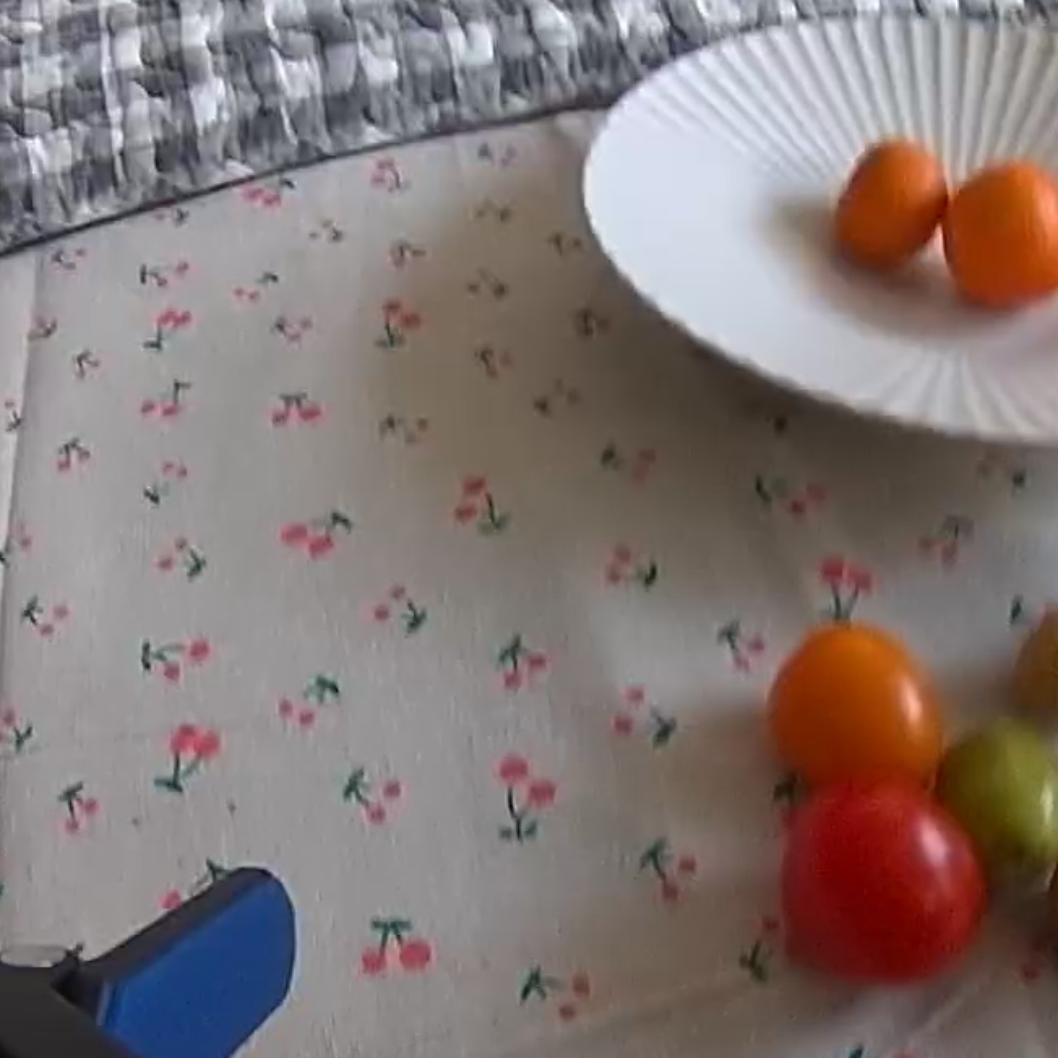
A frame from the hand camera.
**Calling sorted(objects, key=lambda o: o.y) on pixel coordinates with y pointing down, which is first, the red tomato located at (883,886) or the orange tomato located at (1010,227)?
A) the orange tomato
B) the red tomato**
A)

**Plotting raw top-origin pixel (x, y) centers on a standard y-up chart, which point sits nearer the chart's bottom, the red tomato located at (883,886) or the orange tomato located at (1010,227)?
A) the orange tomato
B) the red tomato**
A)

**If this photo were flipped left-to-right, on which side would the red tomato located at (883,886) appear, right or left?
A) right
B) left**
B)

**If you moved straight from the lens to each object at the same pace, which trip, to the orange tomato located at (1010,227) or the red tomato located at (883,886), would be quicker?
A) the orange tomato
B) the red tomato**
B)

